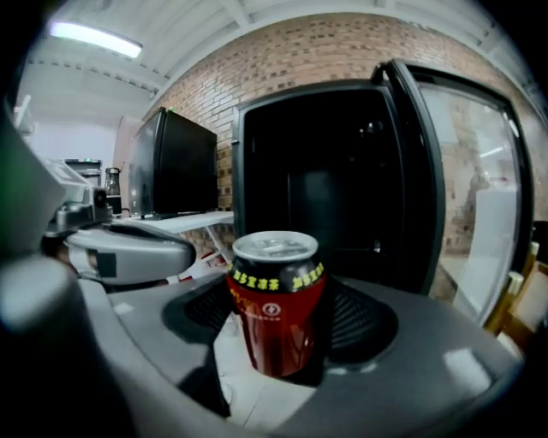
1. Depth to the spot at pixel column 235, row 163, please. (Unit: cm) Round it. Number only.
28
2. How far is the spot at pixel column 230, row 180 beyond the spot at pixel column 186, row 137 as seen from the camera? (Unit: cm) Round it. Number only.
25
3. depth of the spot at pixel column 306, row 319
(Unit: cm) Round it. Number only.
6
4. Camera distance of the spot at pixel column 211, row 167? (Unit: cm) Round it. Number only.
68
